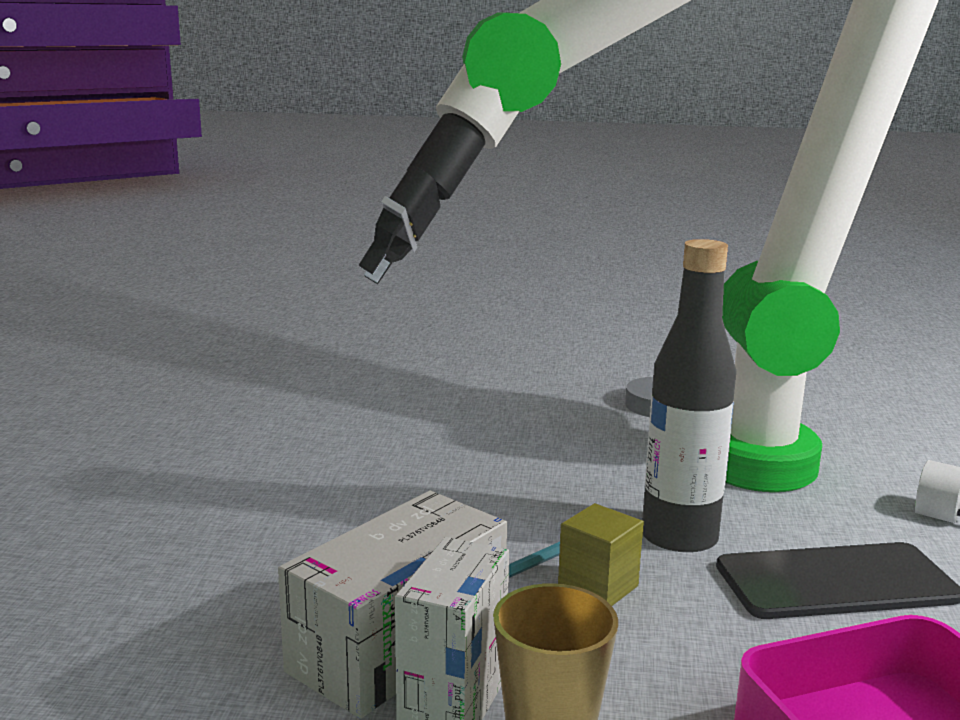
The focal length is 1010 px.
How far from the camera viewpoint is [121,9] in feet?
6.973

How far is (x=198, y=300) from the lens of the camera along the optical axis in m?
1.392

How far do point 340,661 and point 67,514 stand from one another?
1.120 ft

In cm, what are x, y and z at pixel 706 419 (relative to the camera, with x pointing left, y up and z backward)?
(-16.3, -4.3, -73.2)

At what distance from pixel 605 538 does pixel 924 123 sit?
10.828ft

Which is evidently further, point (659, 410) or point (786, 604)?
point (659, 410)

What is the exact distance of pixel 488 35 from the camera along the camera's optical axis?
32.11 inches

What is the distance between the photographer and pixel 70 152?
2234 millimetres

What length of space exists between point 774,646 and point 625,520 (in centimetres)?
14.7

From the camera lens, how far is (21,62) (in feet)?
6.975

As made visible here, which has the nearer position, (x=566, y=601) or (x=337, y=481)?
(x=566, y=601)

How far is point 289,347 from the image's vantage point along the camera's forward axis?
3.964 feet

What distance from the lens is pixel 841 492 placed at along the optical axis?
86.7 cm

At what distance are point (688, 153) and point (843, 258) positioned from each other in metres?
1.270

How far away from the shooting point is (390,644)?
58.8 cm

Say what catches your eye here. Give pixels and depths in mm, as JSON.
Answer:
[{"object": "block", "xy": [601, 552], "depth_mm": 680}]

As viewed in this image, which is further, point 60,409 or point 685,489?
point 60,409

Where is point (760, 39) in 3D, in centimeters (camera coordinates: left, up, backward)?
(-96.1, 109.9, -347.6)
